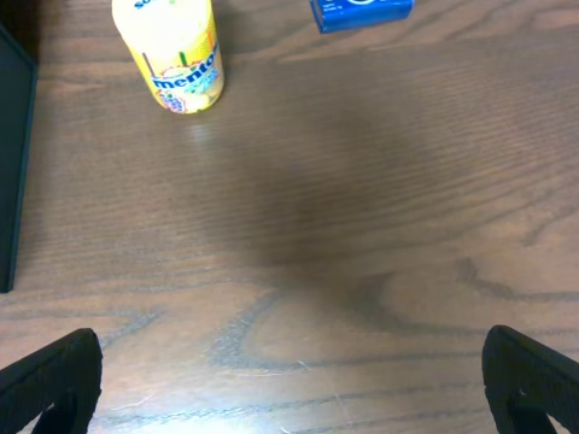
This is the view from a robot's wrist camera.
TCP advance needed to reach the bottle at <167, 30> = 6.7 in
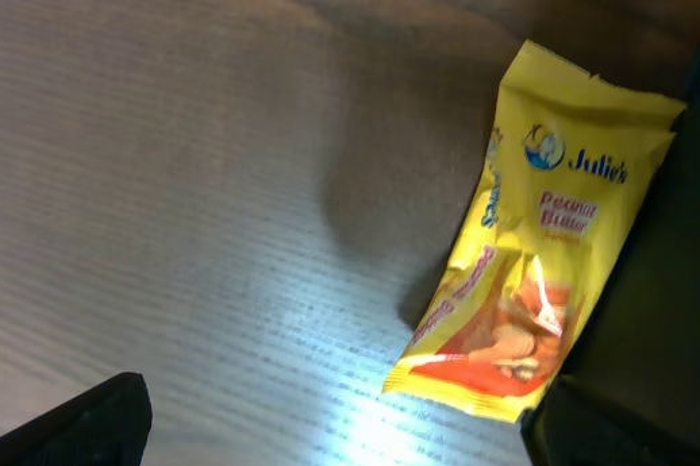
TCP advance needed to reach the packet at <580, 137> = 2.5 in
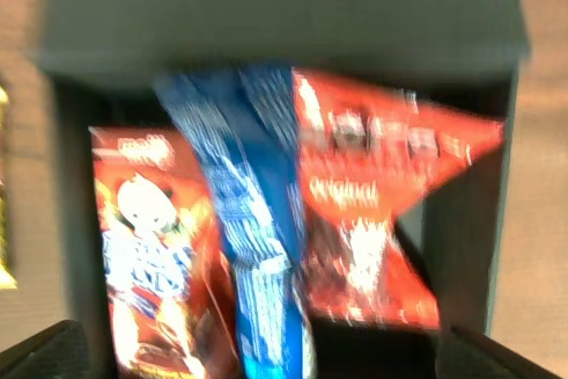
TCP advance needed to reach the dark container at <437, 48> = 3.5 in
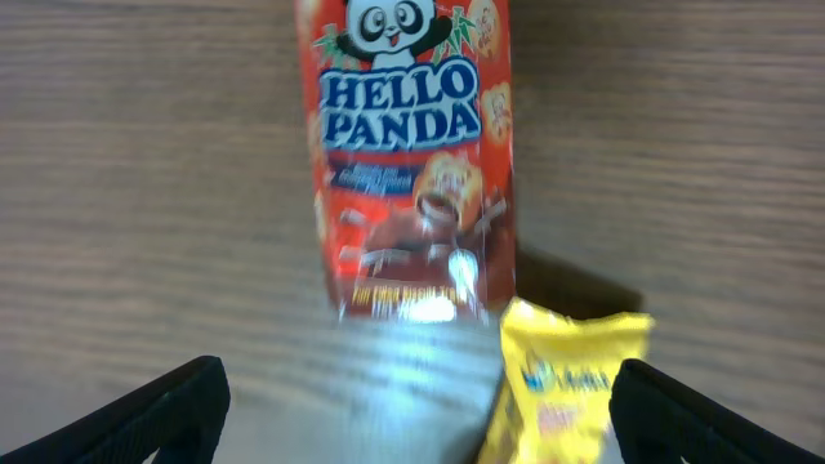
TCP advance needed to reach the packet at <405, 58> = 2.5 in
